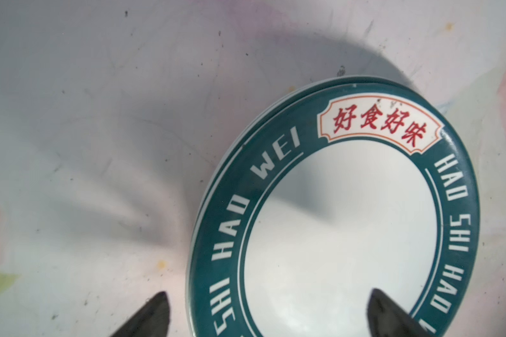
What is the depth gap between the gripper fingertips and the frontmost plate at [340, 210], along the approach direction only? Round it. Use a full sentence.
Along the tool axis, the frontmost plate sits beyond the tool tip by 5 centimeters.
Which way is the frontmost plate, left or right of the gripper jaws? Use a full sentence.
From the hand's current position, the frontmost plate is to the right.
